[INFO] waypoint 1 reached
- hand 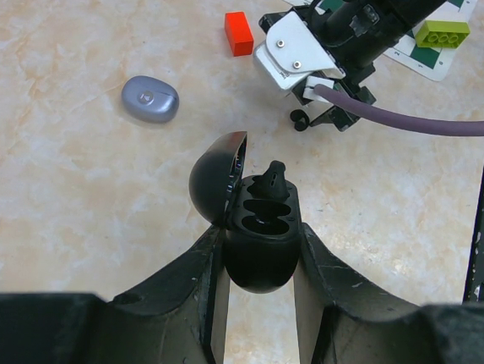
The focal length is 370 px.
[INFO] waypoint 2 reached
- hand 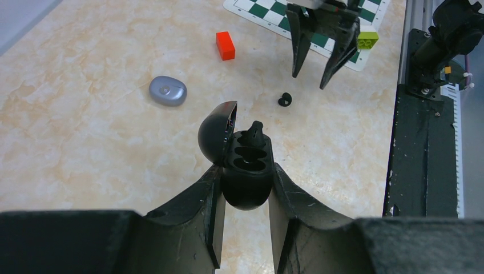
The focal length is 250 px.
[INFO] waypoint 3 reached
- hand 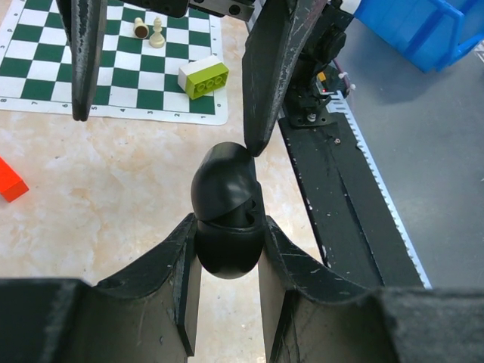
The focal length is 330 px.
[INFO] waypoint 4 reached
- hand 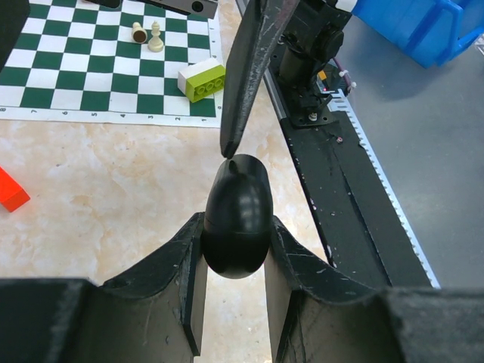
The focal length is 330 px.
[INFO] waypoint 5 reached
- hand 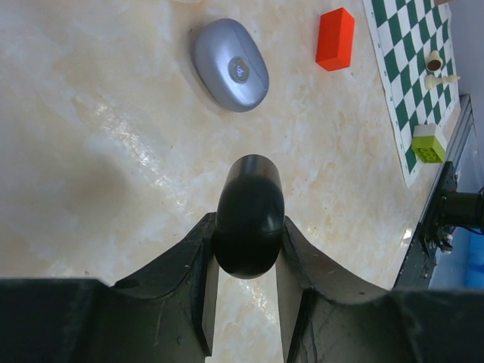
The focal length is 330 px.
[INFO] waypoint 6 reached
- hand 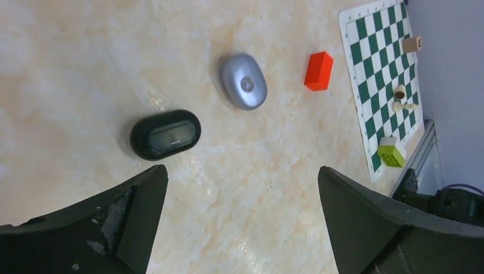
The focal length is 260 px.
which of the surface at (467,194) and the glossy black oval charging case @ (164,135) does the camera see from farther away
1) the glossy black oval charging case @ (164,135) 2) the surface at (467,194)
2
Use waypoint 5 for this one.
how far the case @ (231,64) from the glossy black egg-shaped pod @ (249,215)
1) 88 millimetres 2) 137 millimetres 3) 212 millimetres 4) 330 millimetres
2
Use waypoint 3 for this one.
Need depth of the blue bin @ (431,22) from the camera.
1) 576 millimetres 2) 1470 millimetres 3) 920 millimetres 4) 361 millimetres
1
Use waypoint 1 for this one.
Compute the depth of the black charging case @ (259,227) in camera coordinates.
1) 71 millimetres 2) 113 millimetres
2
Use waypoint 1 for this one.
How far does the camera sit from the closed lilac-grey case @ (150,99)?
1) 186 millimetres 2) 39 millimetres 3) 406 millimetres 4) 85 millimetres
3
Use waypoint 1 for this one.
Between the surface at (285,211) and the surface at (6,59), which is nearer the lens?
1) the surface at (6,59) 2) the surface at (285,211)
2
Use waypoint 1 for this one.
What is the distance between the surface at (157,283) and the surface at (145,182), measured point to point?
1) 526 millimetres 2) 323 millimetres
2
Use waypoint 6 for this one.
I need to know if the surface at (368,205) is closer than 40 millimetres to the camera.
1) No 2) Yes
1
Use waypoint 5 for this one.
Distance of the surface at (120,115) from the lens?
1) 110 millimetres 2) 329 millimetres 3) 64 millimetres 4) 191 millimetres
4
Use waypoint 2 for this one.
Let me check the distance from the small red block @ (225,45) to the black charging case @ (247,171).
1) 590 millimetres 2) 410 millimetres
2
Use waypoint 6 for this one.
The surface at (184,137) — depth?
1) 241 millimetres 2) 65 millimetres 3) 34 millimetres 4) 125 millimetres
1
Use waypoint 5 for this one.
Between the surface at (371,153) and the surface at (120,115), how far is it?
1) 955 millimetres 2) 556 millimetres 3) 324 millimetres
3
